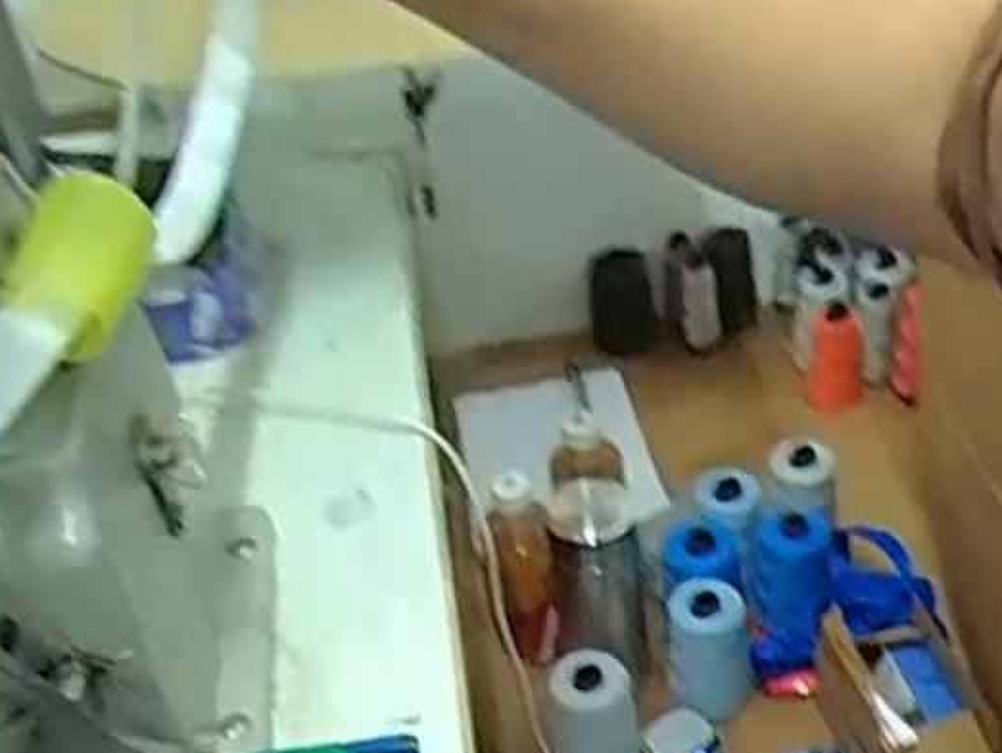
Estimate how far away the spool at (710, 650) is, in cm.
105.0
